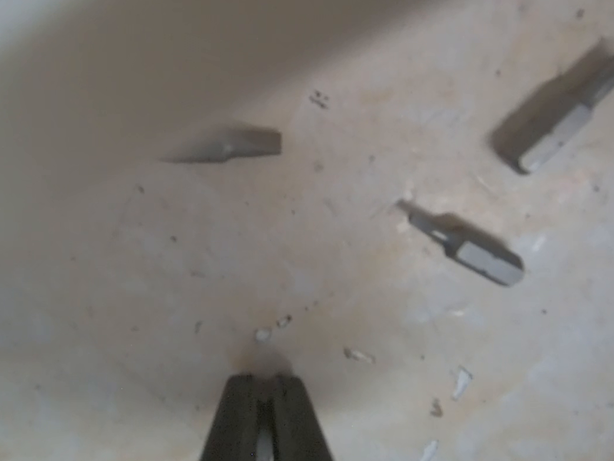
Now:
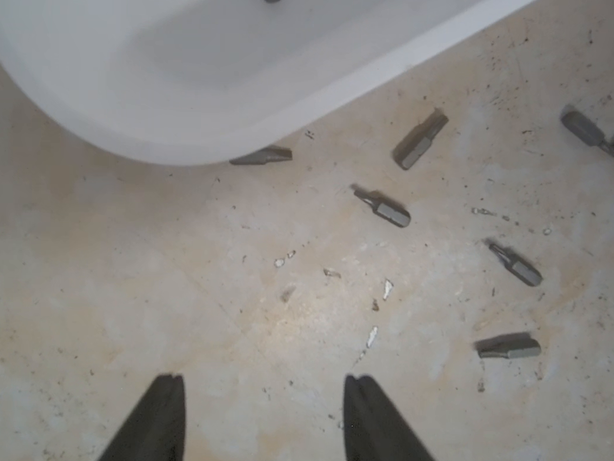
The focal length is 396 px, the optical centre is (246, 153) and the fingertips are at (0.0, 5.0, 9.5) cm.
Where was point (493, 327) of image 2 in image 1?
out of view
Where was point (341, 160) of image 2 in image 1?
[384, 151]
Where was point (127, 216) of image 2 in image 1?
out of view
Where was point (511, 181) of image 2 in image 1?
out of view
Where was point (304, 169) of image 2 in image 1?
[308, 170]
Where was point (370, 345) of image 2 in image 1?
out of view
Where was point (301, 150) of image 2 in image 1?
[301, 132]
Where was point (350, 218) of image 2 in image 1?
[398, 263]
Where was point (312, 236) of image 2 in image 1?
[323, 292]
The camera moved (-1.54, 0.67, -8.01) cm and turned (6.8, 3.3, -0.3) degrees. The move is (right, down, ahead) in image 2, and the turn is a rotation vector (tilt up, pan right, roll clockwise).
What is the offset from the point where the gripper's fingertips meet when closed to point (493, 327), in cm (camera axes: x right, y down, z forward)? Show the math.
In image 1: out of view, so can't triangulate
Estimated depth ≈ 16.9 cm
Right of the camera ≈ 10.5 cm
Down from the camera ≈ 6.9 cm
Offset = (right, down, depth) - fingertips = (10.5, 6.9, 16.9) - (0.0, 5.0, 9.5) = (10.5, 1.9, 7.4) cm
Would closing now pinch that exact spot? no
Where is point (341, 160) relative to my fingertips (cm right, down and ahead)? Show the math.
In image 1: (384, 151)
Lens distortion: small
Without the rotation = (384, 151) rotated by (-6.8, -3.3, 0.3) degrees = (360, 198)
Parallax in y = 198 - 160 = 38 px
Pixels from centre = 198 - 153 = 45 px
Depth = (focal length * move down - pixels from centre * move ahead) / parallax = (396 * 0.67 - 45 * (-8.01)) / 38 = (265.32 - (-360.45)) / 38 = 625.77 / 38 = 16.5 cm
Right of the camera = (x - centre x) * depth / focal length = (341 - 246) * 16.5 / 396 = 4.0 cm
Down from the camera = (y - centre y) * depth / focal length = (160 - 153) * 16.5 / 396 = 0.3 cm
Offset = (right, down, depth) - fingertips = (4.0, 0.3, 16.5) - (0.0, 5.0, 9.5) = (4.0, -4.7, 7.0) cm
Would closing now pinch that exact spot? no
